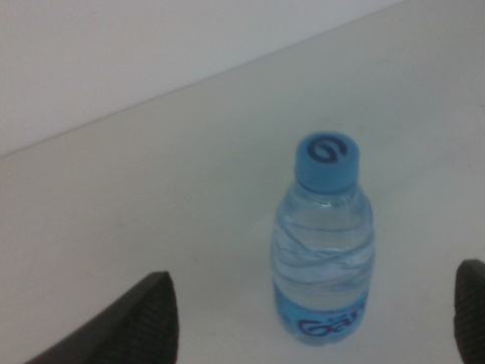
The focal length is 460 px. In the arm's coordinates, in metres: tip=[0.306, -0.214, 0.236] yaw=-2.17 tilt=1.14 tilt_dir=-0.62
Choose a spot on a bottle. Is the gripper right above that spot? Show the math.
Bottle: at (310, 303)
Going straight down, the gripper lands: below the image
Error right in the image ≈ 0.002 m
Error up in the image ≈ 0.075 m
Image right, in the arm's axes = (cos(yaw), sin(yaw)) = (cos(-2.17), sin(-2.17)) = (-0.564, -0.826)
Image up, in the arm's axes = (-sin(yaw), cos(yaw)) = (0.826, -0.564)
Move = error right × image right + error up × image up = 0.002 × (-0.564, -0.826) + 0.075 × (0.826, -0.564) = (0.061, -0.044) m
Goal = tip + move = (0.306, -0.214) + (0.061, -0.044) = (0.367, -0.258) m
Distance to move = √(0.061² + (-0.044)²) = 0.075 m
Lined up (within 0.02 m)? 0.075 ≥ 0.02, so no
